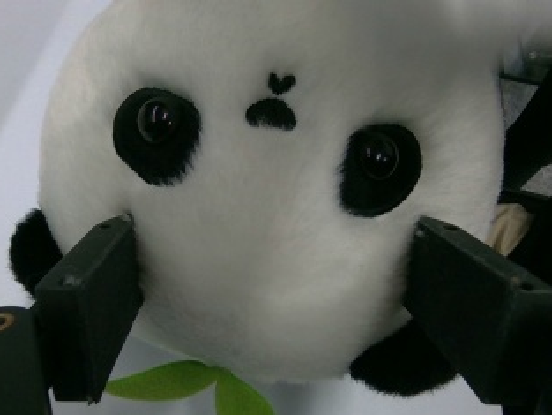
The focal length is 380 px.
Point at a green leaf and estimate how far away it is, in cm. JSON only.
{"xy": [171, 382], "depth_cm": 15.0}
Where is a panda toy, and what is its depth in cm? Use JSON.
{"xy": [281, 126], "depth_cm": 8.1}
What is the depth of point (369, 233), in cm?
8.6
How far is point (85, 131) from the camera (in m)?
0.091
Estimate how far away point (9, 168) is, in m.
0.185
